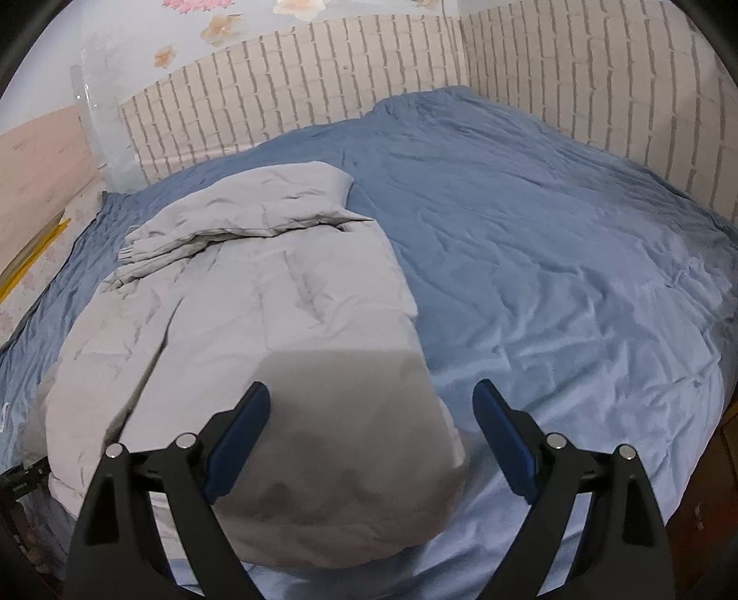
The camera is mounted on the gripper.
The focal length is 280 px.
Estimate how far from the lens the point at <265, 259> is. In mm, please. Looks like 326 millimetres.
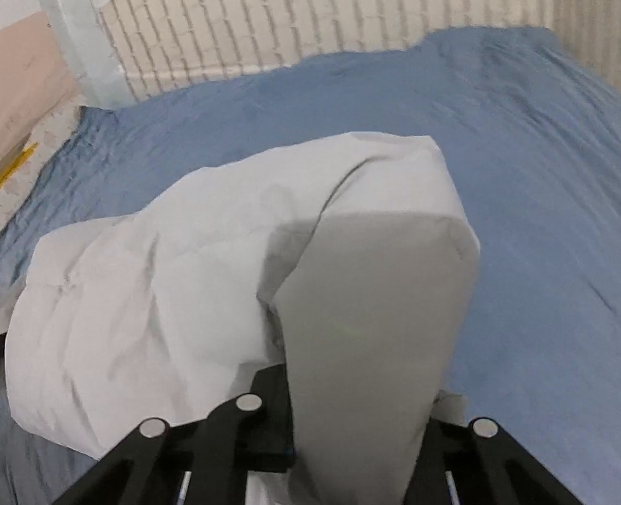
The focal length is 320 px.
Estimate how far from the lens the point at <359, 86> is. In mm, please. Looks like 779 millimetres.
